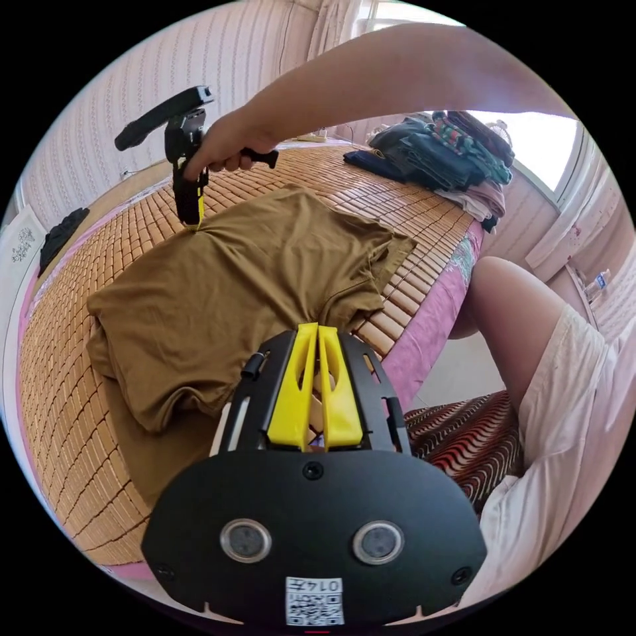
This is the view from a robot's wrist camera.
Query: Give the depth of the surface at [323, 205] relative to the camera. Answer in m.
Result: 0.314 m.
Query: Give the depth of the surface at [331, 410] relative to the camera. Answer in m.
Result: 0.070 m.
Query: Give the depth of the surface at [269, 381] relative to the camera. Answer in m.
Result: 0.079 m.
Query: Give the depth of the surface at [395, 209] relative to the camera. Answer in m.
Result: 0.360 m.
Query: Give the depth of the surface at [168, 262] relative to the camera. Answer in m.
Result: 0.212 m.
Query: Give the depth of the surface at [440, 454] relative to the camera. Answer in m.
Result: 0.230 m.
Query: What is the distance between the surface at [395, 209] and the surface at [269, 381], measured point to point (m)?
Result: 0.443 m.
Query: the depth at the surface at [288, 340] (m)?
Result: 0.103 m.
